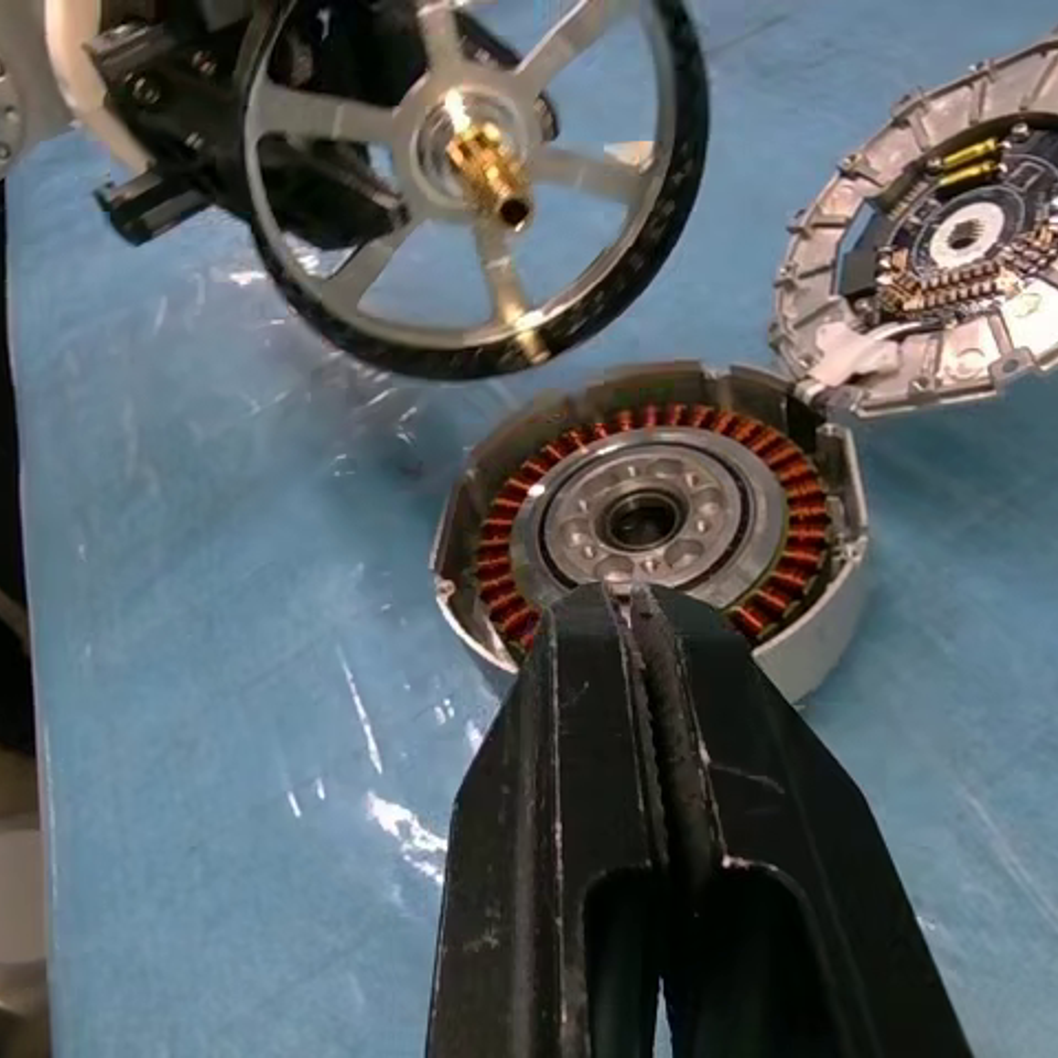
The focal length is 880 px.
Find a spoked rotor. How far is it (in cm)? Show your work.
Pixel: (472, 144)
Edges: (247, 189), (697, 189)
Size in pixels = 697 - 247 = 450 px
Physical size: about 8.3 cm
Distance = focal length * physical size / size in pixels = 880 * 8.3 / 450 = 16.2 cm
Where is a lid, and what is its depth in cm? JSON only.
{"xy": [990, 232], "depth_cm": 18.4}
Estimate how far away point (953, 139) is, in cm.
19.9
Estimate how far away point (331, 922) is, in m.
0.19
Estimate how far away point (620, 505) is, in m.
0.19
